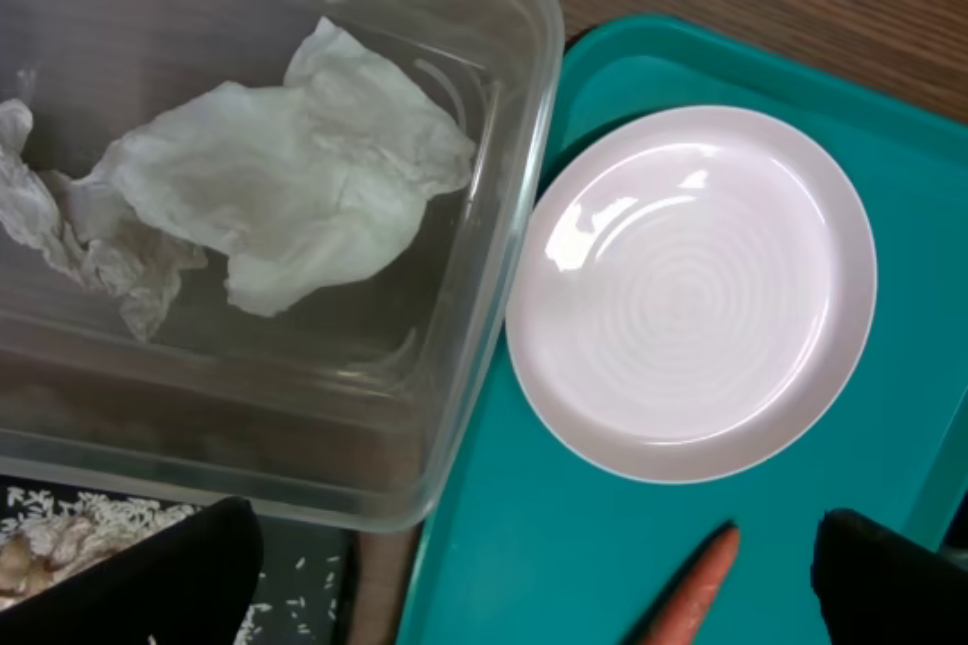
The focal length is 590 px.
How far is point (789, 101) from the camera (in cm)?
28.0
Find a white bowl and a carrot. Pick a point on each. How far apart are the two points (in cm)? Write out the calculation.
White bowl: pixel (691, 305), depth ≈ 29.9 cm
Carrot: pixel (683, 619), depth ≈ 32.7 cm
Gap in the image plane ≈ 17.6 cm
Depth gap = 32.7 − 29.9 = 2.8 cm
Distance = √(gap in the image plane² + depth gap²) = √(17.6² + 2.8²) = 17.8 cm
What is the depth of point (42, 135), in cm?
24.3
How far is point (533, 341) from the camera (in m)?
0.289
